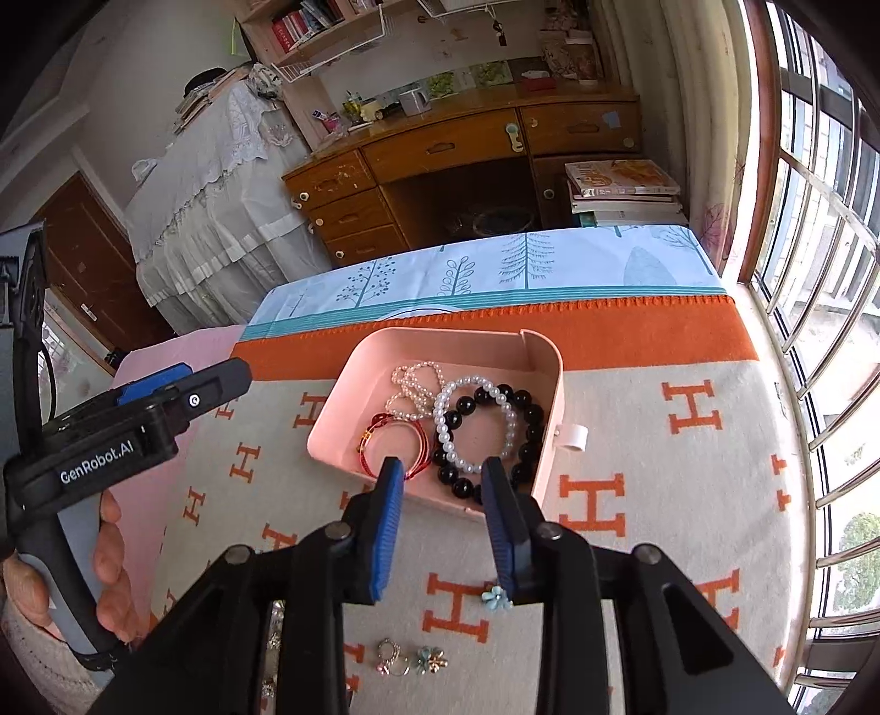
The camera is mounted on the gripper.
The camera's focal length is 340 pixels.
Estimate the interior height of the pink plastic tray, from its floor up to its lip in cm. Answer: 4cm
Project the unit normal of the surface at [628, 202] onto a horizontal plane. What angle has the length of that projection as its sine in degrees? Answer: 83°
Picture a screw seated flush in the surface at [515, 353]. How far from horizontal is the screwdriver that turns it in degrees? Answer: 3°
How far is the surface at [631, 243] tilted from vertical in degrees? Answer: 90°
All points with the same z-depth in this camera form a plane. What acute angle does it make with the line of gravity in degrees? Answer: 47°
